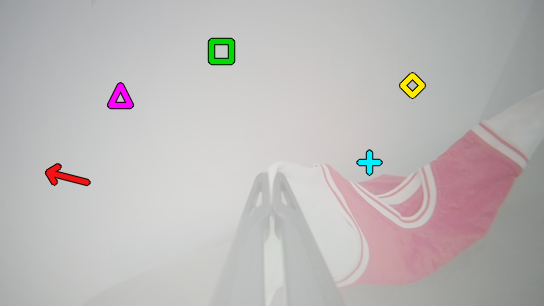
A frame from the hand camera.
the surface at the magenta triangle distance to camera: 10.5 inches.
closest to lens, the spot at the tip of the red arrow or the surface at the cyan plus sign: The spot at the tip of the red arrow.
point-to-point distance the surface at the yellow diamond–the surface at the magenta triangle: 18.5 inches.
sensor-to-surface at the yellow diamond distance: 14.8 inches.
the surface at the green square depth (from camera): 10.6 inches.
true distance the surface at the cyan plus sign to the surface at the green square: 14.7 inches.
